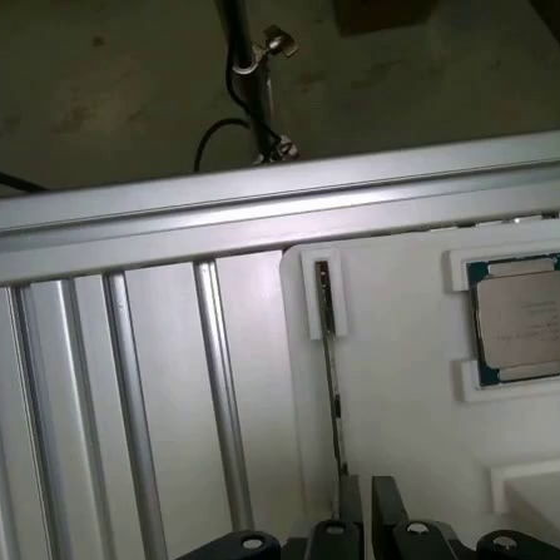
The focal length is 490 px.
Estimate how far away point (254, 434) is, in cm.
21.9
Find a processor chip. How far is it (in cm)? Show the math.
Pixel: (524, 297)
Edges: (519, 258), (532, 379)
Size in the image = √((532 − 519)² + (379 − 258)²) = 122 px
True size ≈ 5.1 cm
Depth = focal length × true size ÷ size in the image = 490 × 5.1 ÷ 122 = 20.5 cm
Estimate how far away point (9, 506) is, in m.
0.212
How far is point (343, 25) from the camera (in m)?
1.081
